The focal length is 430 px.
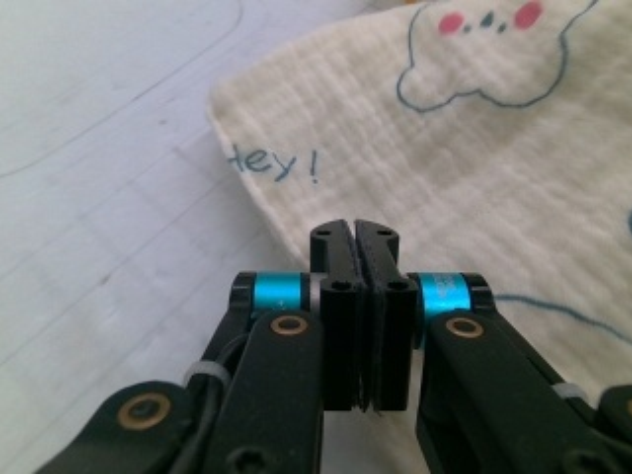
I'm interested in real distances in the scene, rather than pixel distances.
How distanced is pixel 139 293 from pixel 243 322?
0.06 m

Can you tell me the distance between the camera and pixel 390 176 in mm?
133

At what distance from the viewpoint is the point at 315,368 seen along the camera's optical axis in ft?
0.20

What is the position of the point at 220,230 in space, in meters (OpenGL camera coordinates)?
(-0.031, 0.002, -0.137)

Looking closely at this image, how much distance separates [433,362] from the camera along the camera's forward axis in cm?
7.1

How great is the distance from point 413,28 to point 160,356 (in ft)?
0.46

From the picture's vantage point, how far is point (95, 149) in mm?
154

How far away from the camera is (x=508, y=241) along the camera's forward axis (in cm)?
11.4

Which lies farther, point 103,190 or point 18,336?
point 103,190

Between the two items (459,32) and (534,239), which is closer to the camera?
(534,239)

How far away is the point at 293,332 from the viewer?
0.07 m

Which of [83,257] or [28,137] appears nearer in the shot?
[83,257]

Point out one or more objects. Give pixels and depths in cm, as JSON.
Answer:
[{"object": "cloth", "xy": [502, 149], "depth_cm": 13.3}]

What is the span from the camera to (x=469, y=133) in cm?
13.6

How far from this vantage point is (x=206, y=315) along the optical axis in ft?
0.40

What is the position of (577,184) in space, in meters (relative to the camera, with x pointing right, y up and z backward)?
(0.073, 0.015, -0.121)

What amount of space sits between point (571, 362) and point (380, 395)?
49mm

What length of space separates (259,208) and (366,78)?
0.06 m
